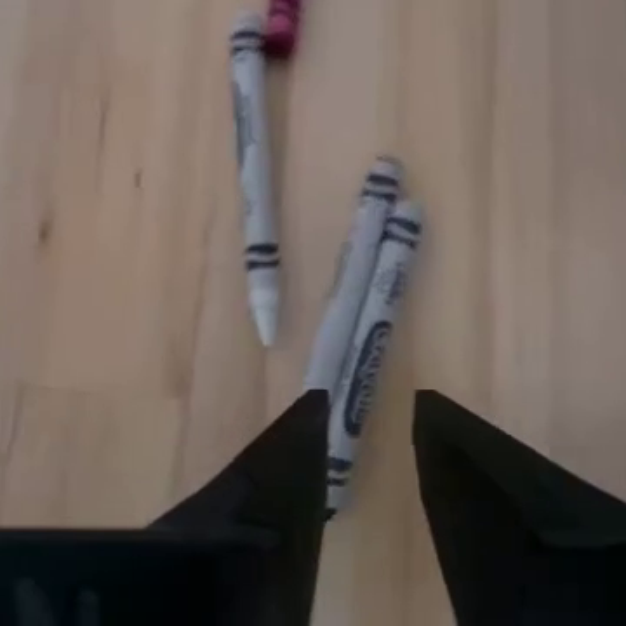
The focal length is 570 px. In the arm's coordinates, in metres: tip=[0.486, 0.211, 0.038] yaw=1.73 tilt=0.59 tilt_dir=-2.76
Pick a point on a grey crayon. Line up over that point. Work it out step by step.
Grey crayon: pixel (402, 233)
Spot straight below the gripper: (390, 423)
Gap right in the picture ≈ 0.005 m
Gap up in the picture ≈ 0.045 m
Picture right, in the arm's axes = (cos(yaw), sin(yaw)) = (cos(1.73), sin(1.73)) = (-0.159, 0.987)
Picture up, in the arm's axes = (-sin(yaw), cos(yaw)) = (-0.987, -0.159)
Move = gap right × picture right + gap up × picture up = 0.005 × (-0.159, 0.987) + 0.045 × (-0.987, -0.159) = (-0.045, -0.002) m
Target = tip + move = (0.486, 0.211) + (-0.045, -0.002) = (0.441, 0.209) m
Distance to move = √((-0.045)² + (-0.002)²) = 0.045 m
Lined up before the move (within 0.02 m)? 0.045 ≥ 0.02, so no
